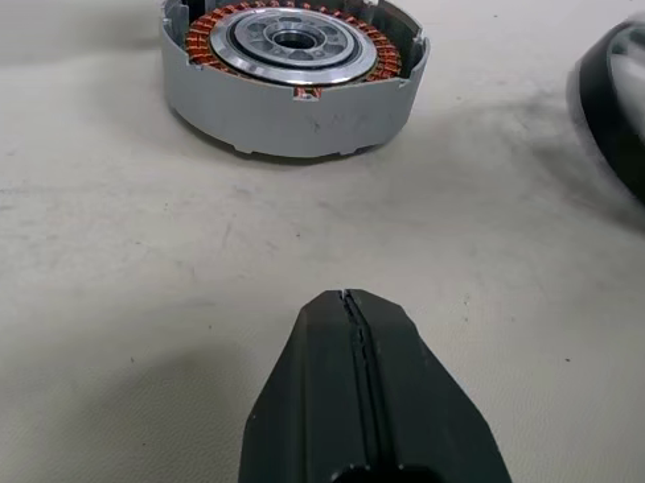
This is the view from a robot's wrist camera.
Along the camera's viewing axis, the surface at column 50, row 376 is 10.9 centimetres out.
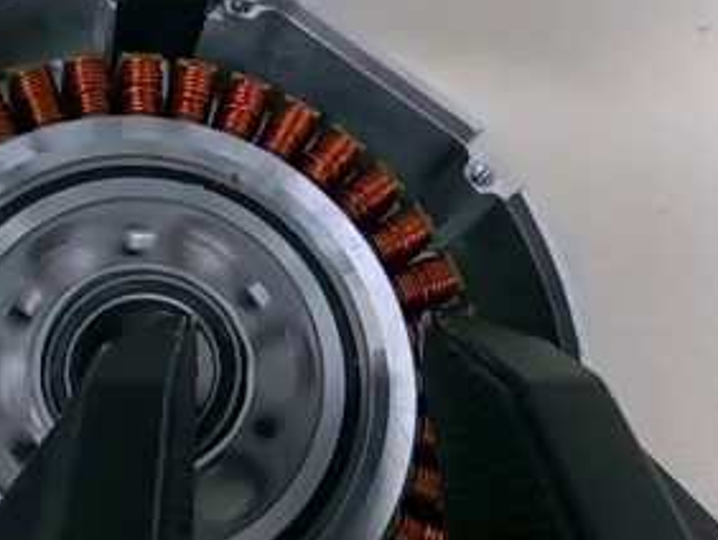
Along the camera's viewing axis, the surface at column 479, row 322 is 9.5 centimetres out.
